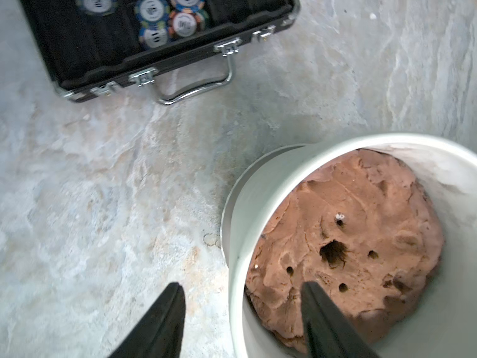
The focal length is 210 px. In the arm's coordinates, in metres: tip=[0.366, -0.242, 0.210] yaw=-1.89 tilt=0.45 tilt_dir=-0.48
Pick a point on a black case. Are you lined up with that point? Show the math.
Black case: at (75, 62)
Going straight down, the gripper lands at: (241, 269)
Error right in the picture ~ -0.187 m
Error up in the picture ~ 0.169 m
Picture right, in the arm's axes = (cos(yaw), sin(yaw)) = (cos(-1.89), sin(-1.89)) = (-0.314, -0.949)
Picture up, in the arm's axes = (-sin(yaw), cos(yaw)) = (0.949, -0.314)
Move = error right * picture right + error up * picture up = -0.187 * (-0.314, -0.949) + 0.169 * (0.949, -0.314) = (0.219, 0.124) m
Target = tip + move = (0.366, -0.242) + (0.219, 0.124) = (0.585, -0.118) m
Distance to move = sqrt(0.219**2 + 0.124**2) = 0.252 m
Lined up (within 0.02 m)? 0.252 >= 0.02, so no
